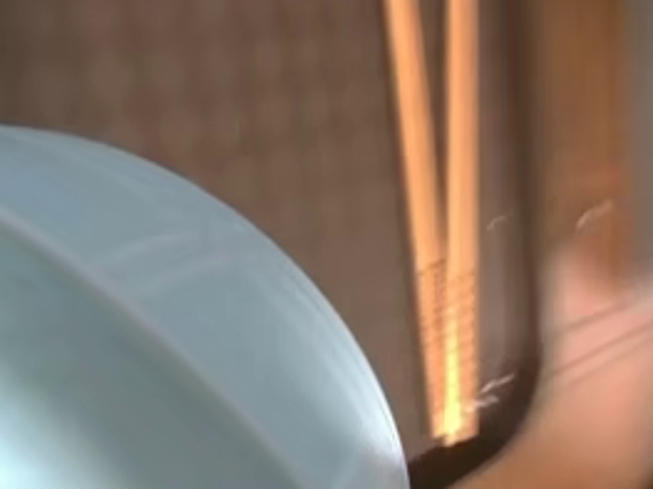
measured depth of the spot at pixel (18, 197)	7.3 cm
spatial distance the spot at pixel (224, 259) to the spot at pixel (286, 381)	1.8 cm
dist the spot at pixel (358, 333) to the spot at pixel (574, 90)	16.4 cm
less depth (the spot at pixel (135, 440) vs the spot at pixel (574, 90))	the spot at pixel (135, 440)
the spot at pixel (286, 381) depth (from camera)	8.1 cm
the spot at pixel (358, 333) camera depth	30.0 cm
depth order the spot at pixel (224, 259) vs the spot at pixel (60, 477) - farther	the spot at pixel (60, 477)
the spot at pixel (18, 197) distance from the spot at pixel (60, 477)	6.0 cm
